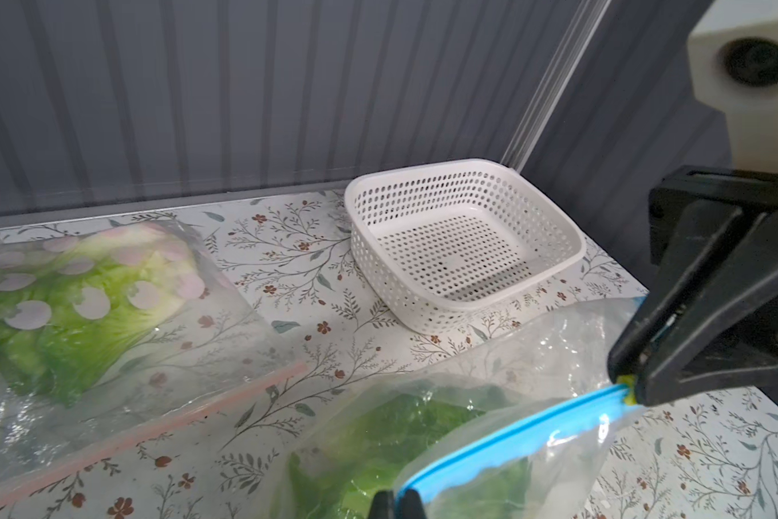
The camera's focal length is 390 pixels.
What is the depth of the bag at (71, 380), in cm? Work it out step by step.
Physical size ≈ 18.5 cm
Endpoints: (8, 244), (106, 456)
Apparent size = √((106 - 8)² + (456 - 244)²) = 234 px
Distance = focal length · physical size / apparent size = 390 · 18.5 / 234 = 30.8 cm
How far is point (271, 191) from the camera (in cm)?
58.5
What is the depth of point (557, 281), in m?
0.65
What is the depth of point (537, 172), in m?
0.89
